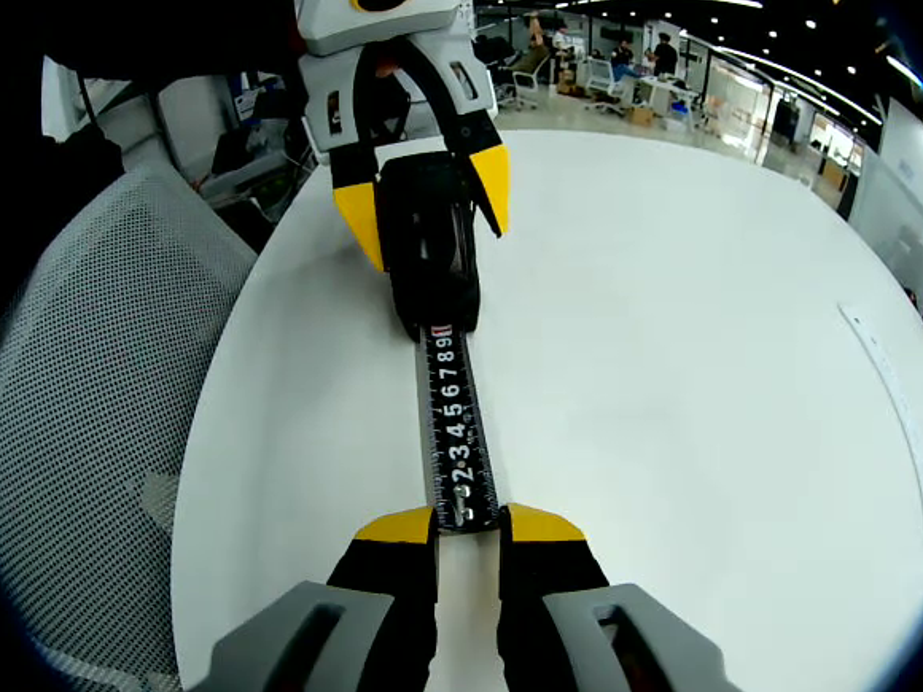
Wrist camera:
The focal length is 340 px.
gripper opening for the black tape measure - 0.9 inches
